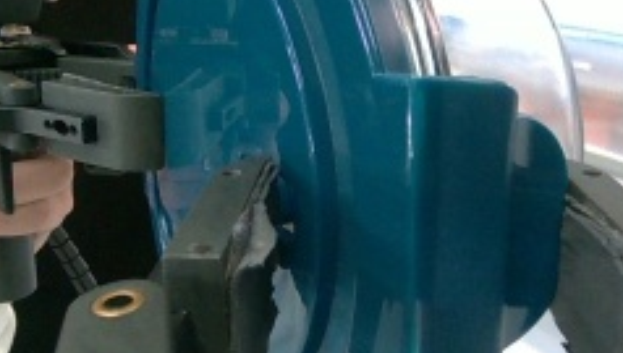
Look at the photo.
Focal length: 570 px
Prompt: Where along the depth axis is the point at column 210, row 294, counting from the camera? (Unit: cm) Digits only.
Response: 6.8

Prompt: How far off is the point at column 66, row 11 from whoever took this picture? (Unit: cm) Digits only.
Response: 107.9

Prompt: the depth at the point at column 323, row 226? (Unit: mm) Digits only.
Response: 87

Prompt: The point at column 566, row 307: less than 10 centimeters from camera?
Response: yep

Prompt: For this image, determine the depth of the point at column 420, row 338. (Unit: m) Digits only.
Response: 0.072

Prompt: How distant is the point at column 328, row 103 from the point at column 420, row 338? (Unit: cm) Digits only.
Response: 3.6

